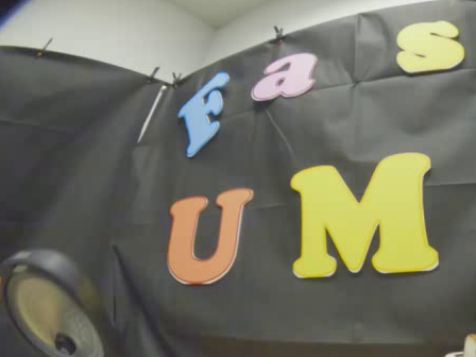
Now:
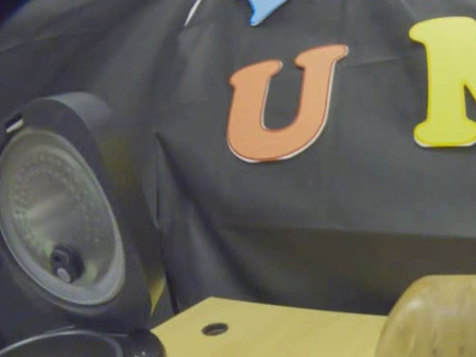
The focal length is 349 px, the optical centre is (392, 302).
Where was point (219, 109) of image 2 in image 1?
[162, 235]
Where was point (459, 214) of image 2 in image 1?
[323, 326]
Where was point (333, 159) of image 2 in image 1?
[239, 285]
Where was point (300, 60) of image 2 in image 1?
[219, 199]
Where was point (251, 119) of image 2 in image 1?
[184, 248]
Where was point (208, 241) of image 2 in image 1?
[153, 341]
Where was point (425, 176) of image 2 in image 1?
[301, 300]
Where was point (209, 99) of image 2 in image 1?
[155, 223]
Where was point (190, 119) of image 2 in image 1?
[141, 239]
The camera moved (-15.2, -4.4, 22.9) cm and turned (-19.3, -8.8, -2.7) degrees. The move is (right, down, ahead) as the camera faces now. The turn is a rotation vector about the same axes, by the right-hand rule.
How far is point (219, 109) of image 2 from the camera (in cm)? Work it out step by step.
In image 1: (162, 235)
Lens distortion: too large to triangulate
Depth by eye ~ 69.1 cm
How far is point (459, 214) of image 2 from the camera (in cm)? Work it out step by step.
In image 1: (323, 326)
Lens distortion: too large to triangulate
Depth by eye ~ 58.6 cm
